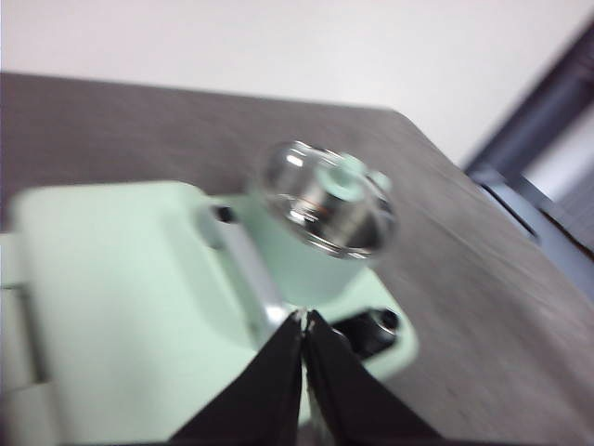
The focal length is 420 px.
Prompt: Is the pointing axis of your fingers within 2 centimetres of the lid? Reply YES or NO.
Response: NO

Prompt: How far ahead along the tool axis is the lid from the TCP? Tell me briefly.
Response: Depth-wise, along the approach, the lid lies in front of the fingers by 33 centimetres.

